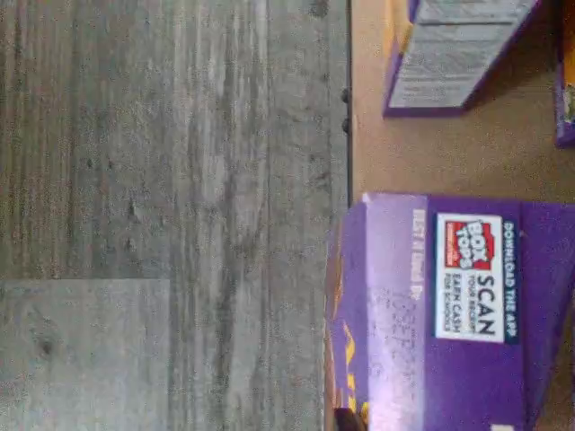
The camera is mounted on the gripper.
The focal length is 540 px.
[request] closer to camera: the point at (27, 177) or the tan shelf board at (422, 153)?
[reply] Looks like the tan shelf board at (422, 153).
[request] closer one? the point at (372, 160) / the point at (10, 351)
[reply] I'd say the point at (372, 160).
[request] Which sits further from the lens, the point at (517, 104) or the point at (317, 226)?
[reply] The point at (317, 226), it's more distant.
